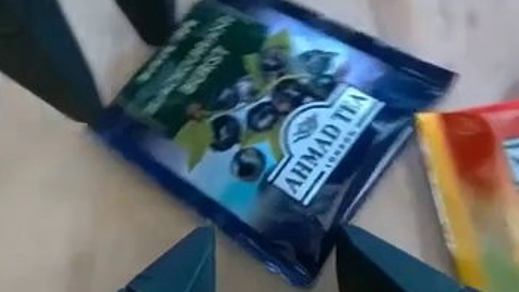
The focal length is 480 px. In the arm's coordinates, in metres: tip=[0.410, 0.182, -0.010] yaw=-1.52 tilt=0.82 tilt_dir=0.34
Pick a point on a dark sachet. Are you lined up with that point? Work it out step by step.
Dark sachet: at (261, 116)
Going straight down, the gripper lands at: (285, 244)
Offset right in the picture: about -0.002 m
Offset up in the picture: about 0.027 m
Picture right, in the arm's axes = (cos(yaw), sin(yaw)) = (cos(-1.52), sin(-1.52)) = (0.051, -0.999)
Picture up, in the arm's axes = (-sin(yaw), cos(yaw)) = (0.999, 0.051)
Move = offset right * picture right + offset up * picture up = -0.002 * (0.051, -0.999) + 0.027 * (0.999, 0.051) = (0.027, 0.003) m
Goal = tip + move = (0.410, 0.182) + (0.027, 0.003) = (0.437, 0.185) m
Length of the move = sqrt(0.027^2 + 0.003^2) = 0.027 m
Lined up (within 0.02 m)? 0.027 >= 0.02, so no
